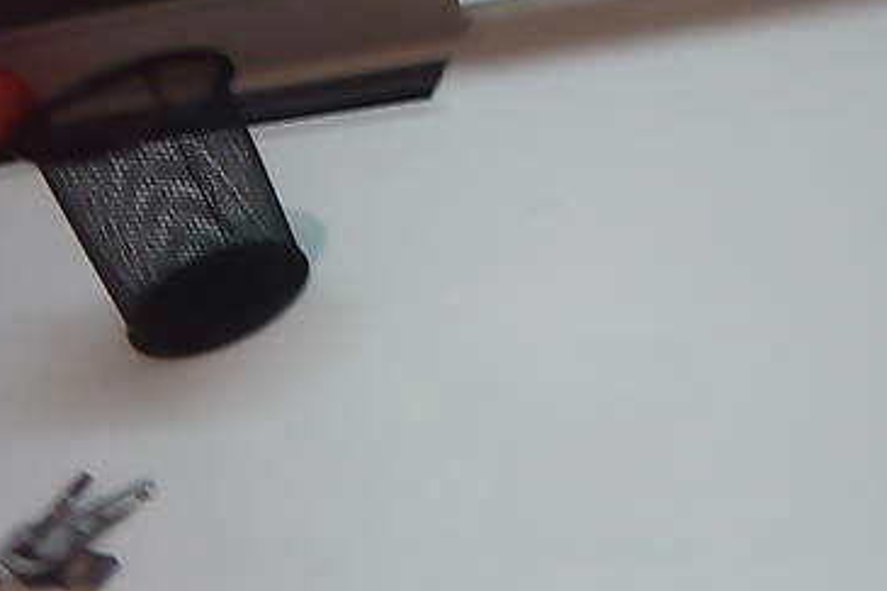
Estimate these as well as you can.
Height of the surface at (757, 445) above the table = 0.0 cm
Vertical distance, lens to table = 24.2 cm
